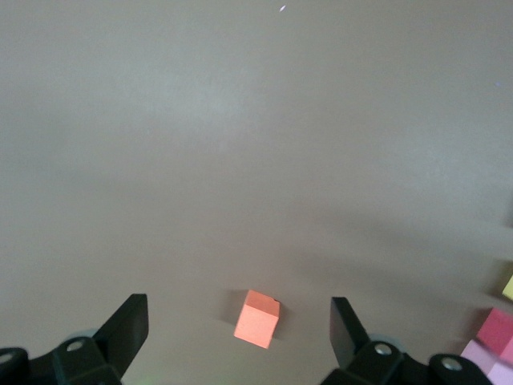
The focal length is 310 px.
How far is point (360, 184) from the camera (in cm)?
53.0
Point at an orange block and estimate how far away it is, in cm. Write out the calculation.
Position in the image: (256, 319)
Edge pixels: (249, 343), (267, 295)
Span in pixels = √((267 - 249)² + (343 - 295)²) = 51 px
Physical span ≈ 8.4 cm
Distance = focal length × physical span / span in pixels = 310 × 8.4 / 51 = 51.1 cm
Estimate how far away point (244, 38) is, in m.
0.511
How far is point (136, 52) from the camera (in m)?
0.529
